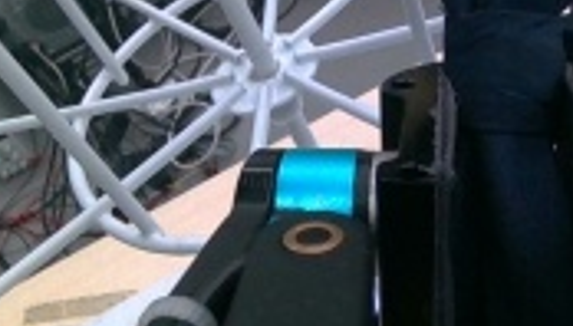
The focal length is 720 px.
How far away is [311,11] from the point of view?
1616mm

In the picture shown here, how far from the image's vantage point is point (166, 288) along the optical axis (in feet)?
1.358

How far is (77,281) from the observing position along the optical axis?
0.451 m

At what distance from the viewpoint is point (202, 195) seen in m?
0.467

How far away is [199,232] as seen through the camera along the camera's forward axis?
1.452 ft

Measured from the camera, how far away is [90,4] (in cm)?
145.4

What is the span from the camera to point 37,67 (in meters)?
1.452
